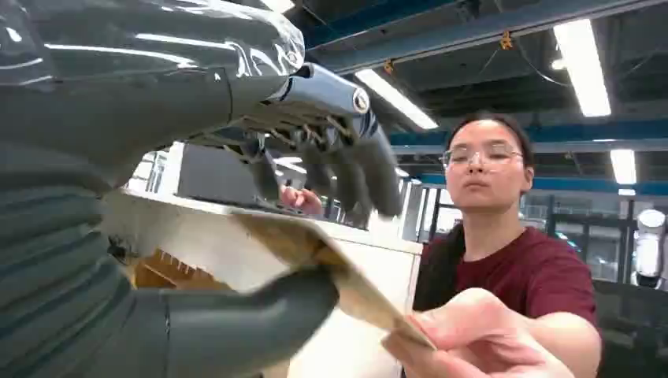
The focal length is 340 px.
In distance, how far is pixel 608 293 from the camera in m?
0.80

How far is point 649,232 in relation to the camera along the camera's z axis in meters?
1.48

